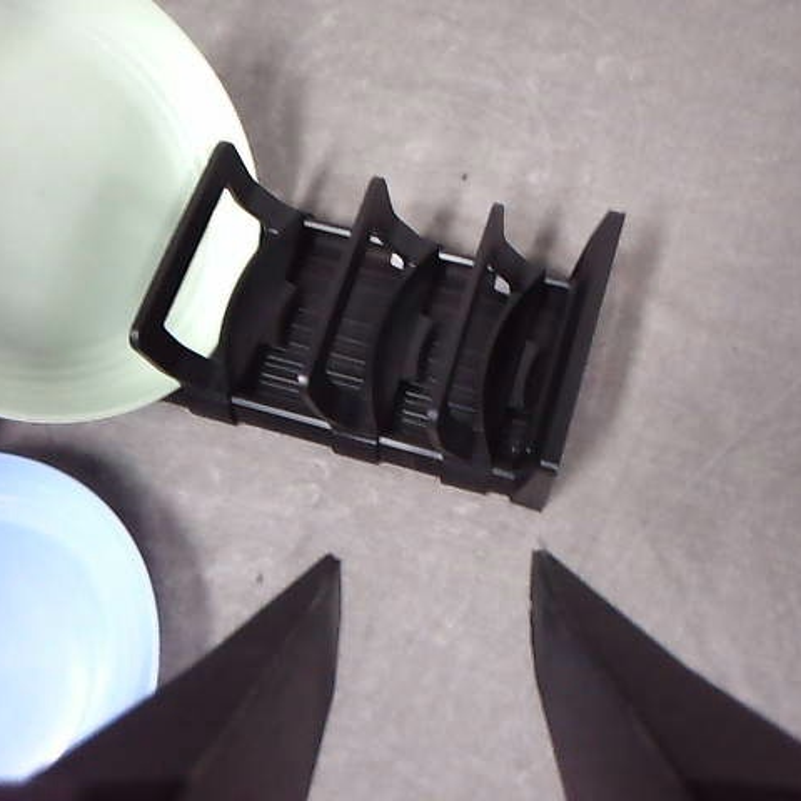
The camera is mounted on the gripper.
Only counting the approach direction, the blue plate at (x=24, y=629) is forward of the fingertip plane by 0.183 meters.
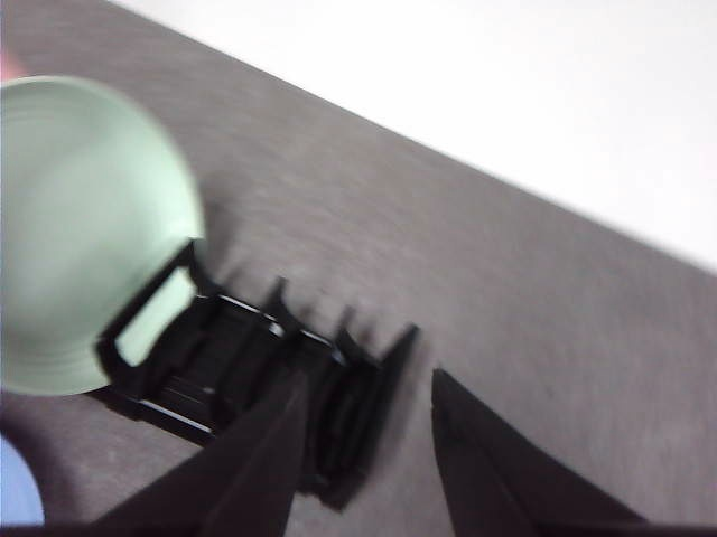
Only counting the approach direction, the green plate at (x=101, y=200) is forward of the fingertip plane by 0.260 meters.
